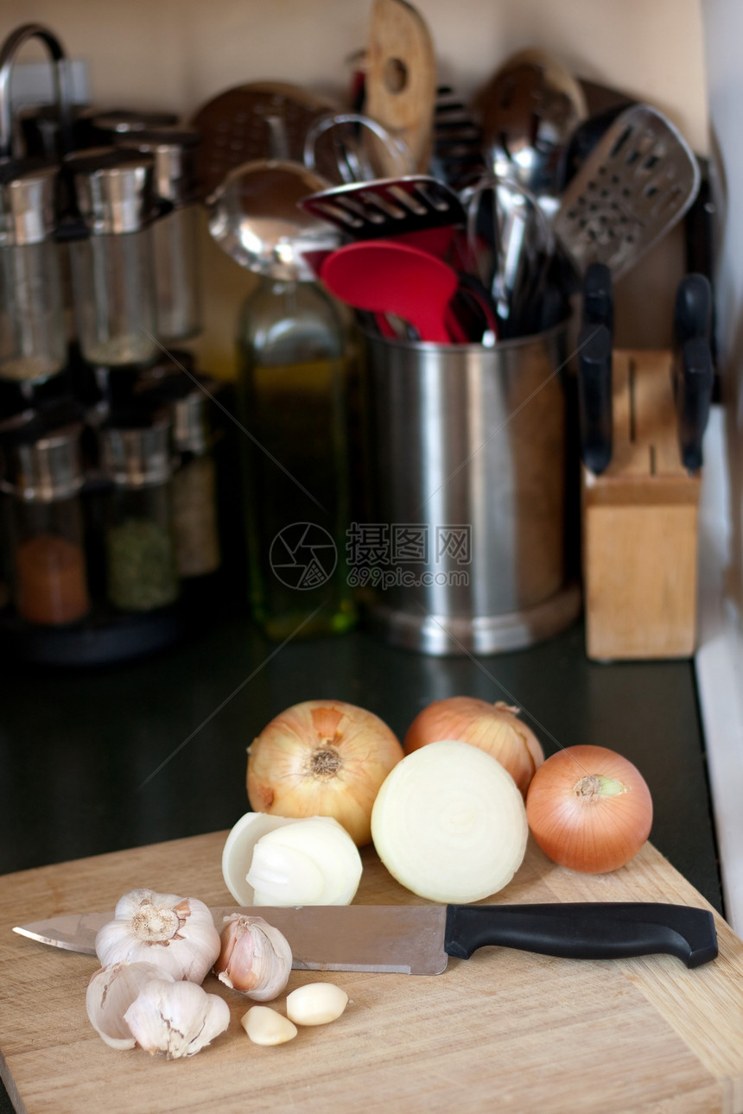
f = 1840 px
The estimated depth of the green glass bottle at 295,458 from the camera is forty-three inches.
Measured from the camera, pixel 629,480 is forty-one inches away.
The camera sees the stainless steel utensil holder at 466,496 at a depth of forty-two inches.
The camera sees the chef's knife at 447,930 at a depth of thirty-two inches.
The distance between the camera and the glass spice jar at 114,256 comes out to forty-one inches.
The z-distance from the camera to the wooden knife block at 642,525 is forty-one inches.
